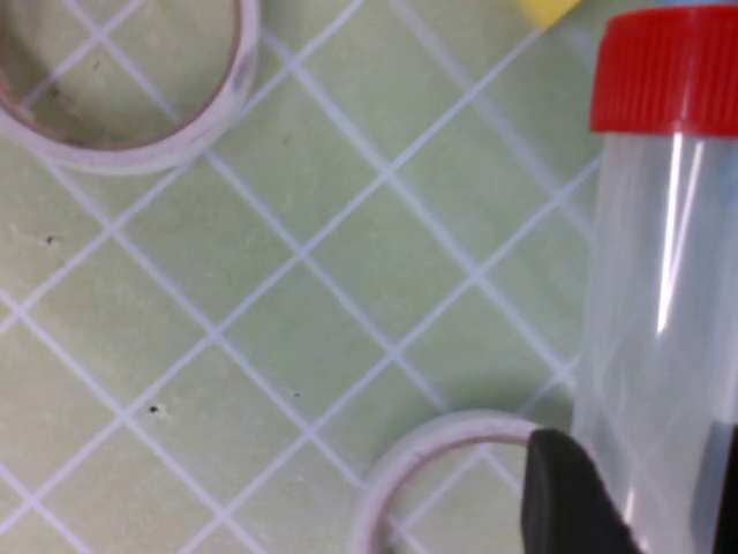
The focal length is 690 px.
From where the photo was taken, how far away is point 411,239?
0.831ft

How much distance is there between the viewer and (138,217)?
0.242 metres

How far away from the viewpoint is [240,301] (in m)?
0.245

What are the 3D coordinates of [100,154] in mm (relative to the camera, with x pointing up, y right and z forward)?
(41, -81, 221)

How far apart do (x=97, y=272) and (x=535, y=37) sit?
0.593 ft

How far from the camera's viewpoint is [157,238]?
0.242 metres

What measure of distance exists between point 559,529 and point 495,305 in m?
0.186

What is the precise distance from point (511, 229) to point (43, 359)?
17.3 centimetres

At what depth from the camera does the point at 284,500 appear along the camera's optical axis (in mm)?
253

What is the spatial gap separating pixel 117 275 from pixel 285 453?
0.087 m

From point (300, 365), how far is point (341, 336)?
1.8 centimetres

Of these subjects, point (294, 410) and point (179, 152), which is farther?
point (294, 410)

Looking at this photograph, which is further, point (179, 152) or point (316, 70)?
point (316, 70)

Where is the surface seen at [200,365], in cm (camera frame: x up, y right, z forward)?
(-2.8, -5.6, 24.4)

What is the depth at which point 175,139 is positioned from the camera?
22.2 centimetres

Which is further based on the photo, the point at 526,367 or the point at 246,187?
the point at 526,367

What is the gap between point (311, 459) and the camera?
10.04 inches

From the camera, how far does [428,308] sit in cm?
26.1

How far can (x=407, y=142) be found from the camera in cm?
25.3

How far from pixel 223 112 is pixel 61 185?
6.4 cm

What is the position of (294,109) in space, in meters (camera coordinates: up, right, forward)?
(0.062, -0.023, 0.247)
